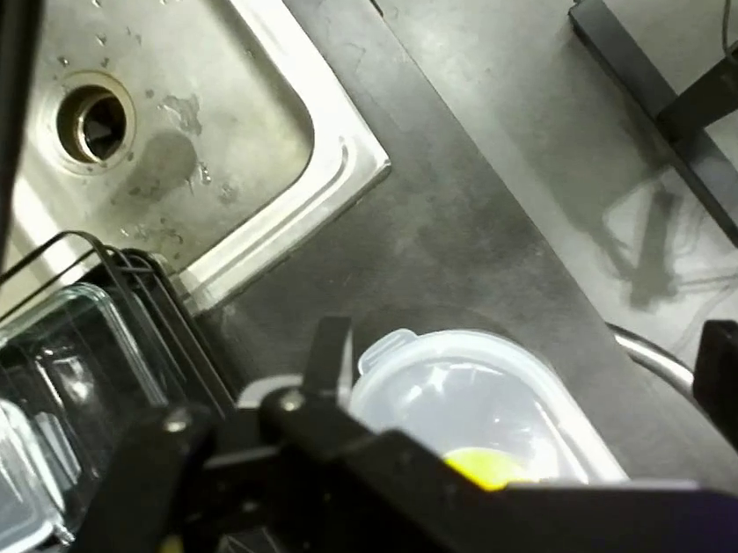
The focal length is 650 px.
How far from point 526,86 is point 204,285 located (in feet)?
3.475

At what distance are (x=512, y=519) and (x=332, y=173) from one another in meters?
0.480

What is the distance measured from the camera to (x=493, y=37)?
142.7 cm

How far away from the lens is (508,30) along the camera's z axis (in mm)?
1419

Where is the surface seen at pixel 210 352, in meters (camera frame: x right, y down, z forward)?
(-0.132, 0.064, 0.553)

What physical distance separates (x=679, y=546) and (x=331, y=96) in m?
0.504

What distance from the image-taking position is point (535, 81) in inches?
55.59

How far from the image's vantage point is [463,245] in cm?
51.6

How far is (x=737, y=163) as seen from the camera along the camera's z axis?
129.9 cm

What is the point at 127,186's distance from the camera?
65.3 centimetres

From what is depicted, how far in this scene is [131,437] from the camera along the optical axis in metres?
0.105

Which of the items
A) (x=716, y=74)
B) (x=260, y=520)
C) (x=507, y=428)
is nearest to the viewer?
(x=260, y=520)

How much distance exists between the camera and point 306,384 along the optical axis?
12.5 cm

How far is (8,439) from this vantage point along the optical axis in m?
0.579

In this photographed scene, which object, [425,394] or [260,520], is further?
[425,394]

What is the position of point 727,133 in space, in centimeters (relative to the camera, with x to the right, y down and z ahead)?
(74.5, -29.9, 129.8)

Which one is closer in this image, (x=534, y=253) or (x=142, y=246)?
(x=534, y=253)

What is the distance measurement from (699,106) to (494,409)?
0.787 meters

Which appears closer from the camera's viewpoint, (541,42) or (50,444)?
(50,444)

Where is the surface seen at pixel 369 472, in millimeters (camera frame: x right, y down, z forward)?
(0, 27, 89)

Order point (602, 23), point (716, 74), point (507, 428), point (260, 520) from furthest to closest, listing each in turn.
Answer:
point (602, 23) → point (716, 74) → point (507, 428) → point (260, 520)

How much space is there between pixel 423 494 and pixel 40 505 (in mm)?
588

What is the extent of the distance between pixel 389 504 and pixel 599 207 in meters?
1.415
